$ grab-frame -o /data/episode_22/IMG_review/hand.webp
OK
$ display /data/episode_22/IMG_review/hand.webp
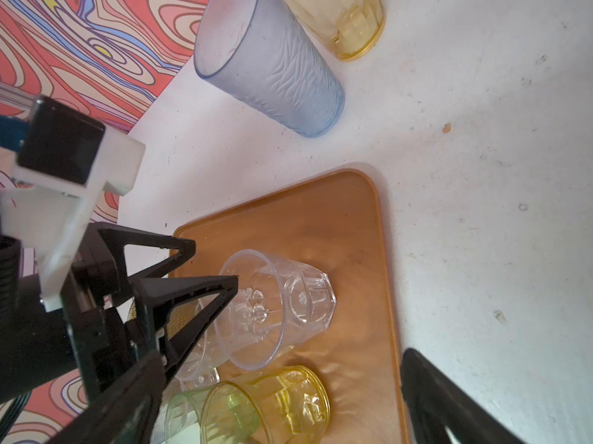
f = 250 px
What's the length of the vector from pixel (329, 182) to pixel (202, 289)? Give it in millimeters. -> About 164mm.
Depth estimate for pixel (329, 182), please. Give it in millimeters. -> About 268mm.
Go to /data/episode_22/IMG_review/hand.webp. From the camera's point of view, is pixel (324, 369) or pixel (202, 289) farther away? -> Pixel (324, 369).
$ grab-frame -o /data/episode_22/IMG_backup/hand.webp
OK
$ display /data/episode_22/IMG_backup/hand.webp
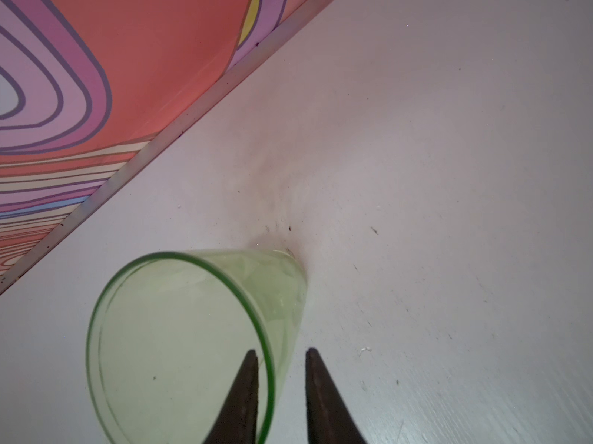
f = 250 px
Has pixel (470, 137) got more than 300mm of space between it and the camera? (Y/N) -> N.
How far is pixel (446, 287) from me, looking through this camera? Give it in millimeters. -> About 196mm.
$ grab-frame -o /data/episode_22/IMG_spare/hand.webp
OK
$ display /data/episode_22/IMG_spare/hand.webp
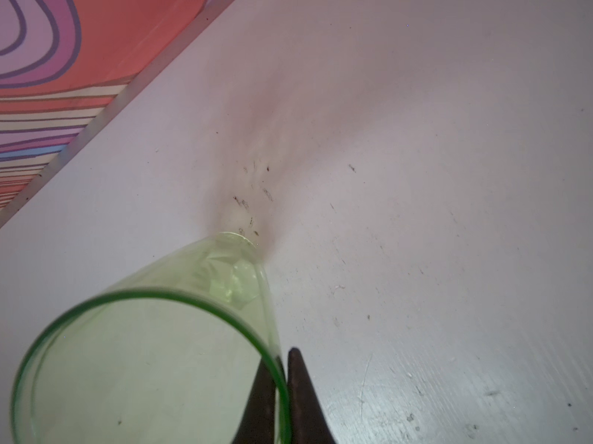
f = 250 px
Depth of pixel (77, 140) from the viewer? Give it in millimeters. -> About 292mm.
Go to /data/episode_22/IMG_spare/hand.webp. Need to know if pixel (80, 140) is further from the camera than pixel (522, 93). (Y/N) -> Y.
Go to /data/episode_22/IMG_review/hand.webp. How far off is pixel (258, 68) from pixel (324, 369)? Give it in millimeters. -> About 253mm.
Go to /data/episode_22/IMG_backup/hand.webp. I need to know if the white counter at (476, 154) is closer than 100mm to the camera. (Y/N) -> N.
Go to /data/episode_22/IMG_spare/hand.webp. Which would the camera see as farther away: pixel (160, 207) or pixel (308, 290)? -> Pixel (160, 207).
